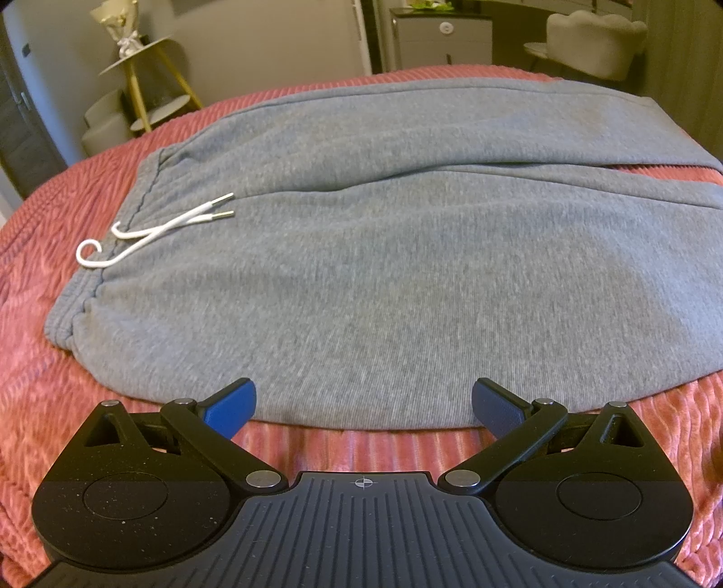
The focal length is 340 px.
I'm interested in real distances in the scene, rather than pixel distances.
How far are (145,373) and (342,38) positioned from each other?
2133 mm

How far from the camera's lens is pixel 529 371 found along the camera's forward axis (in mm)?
167

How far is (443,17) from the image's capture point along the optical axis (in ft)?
3.622

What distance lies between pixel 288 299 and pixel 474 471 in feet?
0.569

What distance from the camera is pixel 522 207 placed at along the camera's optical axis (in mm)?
231

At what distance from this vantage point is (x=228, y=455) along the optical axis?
6.8 centimetres

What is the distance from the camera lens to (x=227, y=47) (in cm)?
162.4

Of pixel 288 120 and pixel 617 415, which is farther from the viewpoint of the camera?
pixel 288 120

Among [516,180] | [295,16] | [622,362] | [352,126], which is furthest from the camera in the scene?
[295,16]

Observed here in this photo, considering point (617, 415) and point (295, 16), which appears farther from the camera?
point (295, 16)

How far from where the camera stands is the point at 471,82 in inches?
15.85

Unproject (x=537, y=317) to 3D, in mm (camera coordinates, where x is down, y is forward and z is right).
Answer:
(13, 184, 106)

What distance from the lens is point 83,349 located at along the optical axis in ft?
0.676

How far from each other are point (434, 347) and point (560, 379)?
77 millimetres

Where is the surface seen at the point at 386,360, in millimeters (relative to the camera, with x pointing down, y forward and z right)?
(36, 183, 13)

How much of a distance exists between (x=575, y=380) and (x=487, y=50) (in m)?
1.660

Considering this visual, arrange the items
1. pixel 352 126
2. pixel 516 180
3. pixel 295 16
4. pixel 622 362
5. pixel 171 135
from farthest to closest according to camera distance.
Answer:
pixel 295 16 > pixel 171 135 > pixel 352 126 > pixel 516 180 > pixel 622 362

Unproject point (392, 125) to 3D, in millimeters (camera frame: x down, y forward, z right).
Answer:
(-179, 319, 31)

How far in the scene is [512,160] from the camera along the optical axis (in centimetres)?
26.7

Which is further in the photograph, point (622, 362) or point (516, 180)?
point (516, 180)

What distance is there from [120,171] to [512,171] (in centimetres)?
57.8

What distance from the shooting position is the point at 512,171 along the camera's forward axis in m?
0.260

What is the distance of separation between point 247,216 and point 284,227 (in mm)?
40
